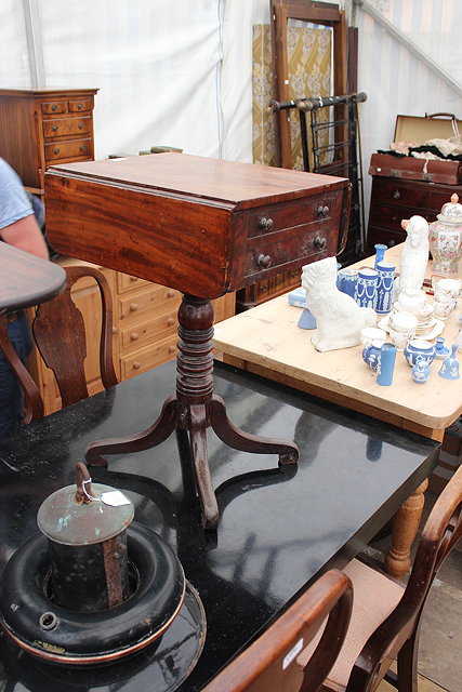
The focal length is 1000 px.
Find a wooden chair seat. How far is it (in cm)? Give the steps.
Location: (361, 621)
Endpoints: (326, 687), (381, 573)
Span in pixels = √((381 − 326)² + (687 − 573)²) = 127 px
Physical span ≈ 29.7 cm
Distance from the camera = focal length × physical span / span in pixels = 1000 × 29.7 / 127 = 233.9 cm
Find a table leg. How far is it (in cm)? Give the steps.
Location: (196, 410)
Endpoints: (187, 295), (205, 527)
Span in pixels = √((205 − 187)² + (527 − 295)²) = 233 px
Physical span ≈ 53.3 cm
Distance from the camera = focal length × physical span / span in pixels = 1000 × 53.3 / 233 = 228.8 cm
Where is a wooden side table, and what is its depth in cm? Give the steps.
Location: (195, 261)
Endpoints: (185, 157), (214, 527)
Span in pixels = √((214 − 185)² + (527 − 157)²) = 371 px
Physical span ≈ 79.4 cm
Distance from the camera = focal length × physical span / span in pixels = 1000 × 79.4 / 371 = 214.0 cm
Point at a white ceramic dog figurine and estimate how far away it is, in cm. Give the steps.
Location: (333, 308)
Endpoints: (313, 263), (350, 345)
Span in pixels = √((350 − 313)² + (345 − 263)²) = 90 px
Physical span ≈ 25.4 cm
Distance from the camera = focal length × physical span / span in pixels = 1000 × 25.4 / 90 = 282.2 cm
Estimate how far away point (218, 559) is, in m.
2.119
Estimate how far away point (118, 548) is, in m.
1.873
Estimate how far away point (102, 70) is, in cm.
418.5
